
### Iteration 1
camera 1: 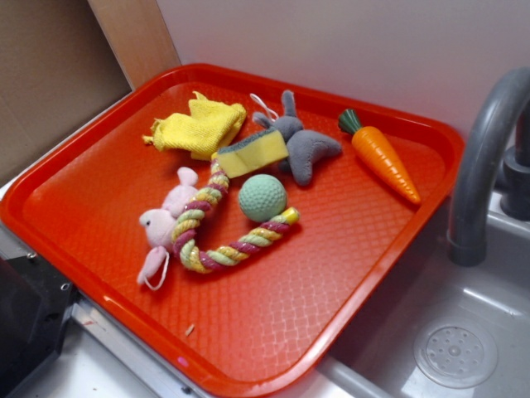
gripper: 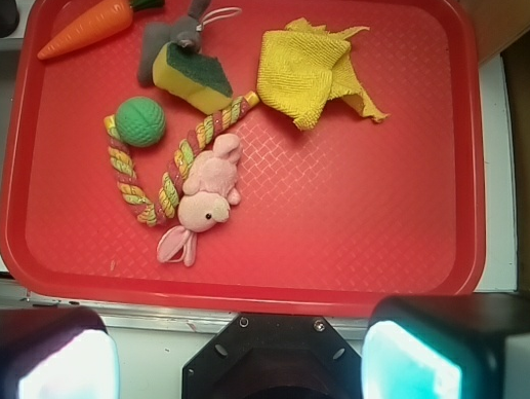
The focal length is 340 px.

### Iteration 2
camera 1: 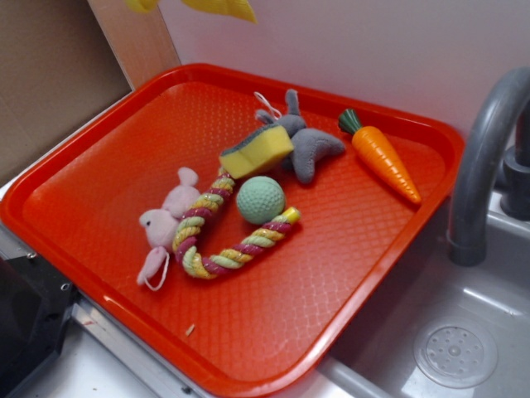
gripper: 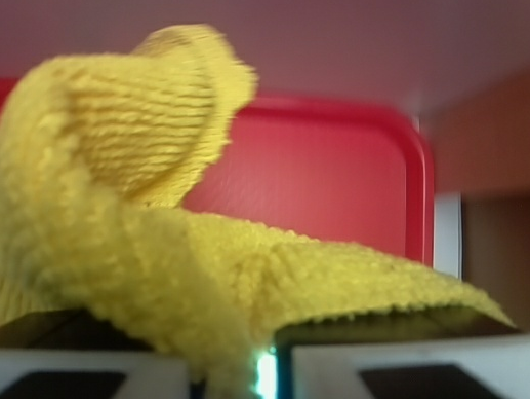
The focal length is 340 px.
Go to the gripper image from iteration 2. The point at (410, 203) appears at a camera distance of 307 mm.
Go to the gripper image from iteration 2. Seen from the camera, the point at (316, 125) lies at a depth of 295 mm.
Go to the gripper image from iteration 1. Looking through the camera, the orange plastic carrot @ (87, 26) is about 279 mm away.
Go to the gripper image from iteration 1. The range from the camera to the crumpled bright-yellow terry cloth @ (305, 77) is 271 mm.
